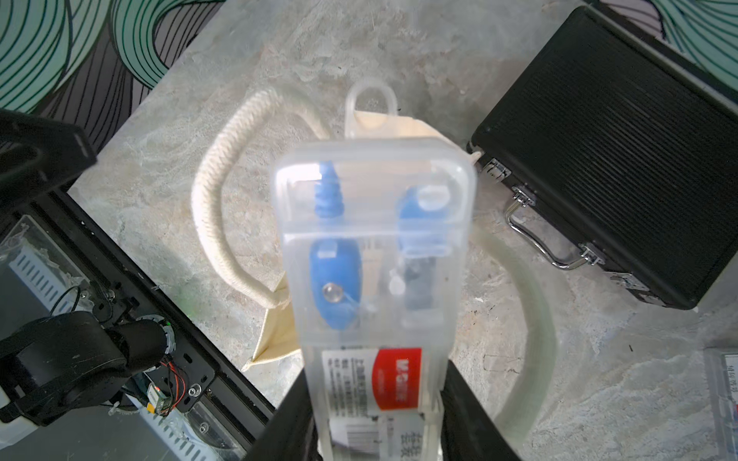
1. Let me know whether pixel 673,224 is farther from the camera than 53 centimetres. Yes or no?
No.
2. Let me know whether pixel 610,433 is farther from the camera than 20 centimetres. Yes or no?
Yes.
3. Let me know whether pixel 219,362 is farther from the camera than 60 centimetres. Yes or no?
No.
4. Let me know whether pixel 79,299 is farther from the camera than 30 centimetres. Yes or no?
Yes.
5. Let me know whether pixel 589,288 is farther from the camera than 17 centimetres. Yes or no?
Yes.
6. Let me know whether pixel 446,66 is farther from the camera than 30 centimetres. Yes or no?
Yes.
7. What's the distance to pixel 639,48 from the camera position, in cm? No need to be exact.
Roughly 32 centimetres.
